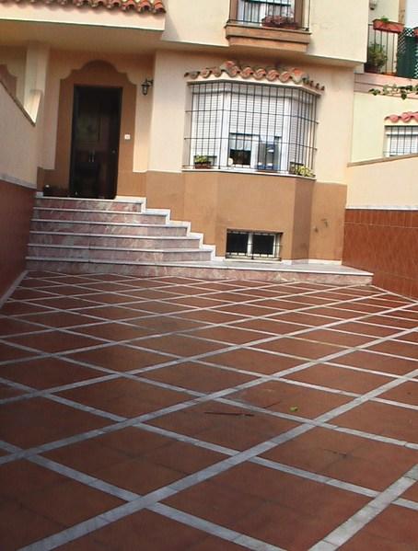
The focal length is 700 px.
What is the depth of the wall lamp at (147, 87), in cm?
1493.8
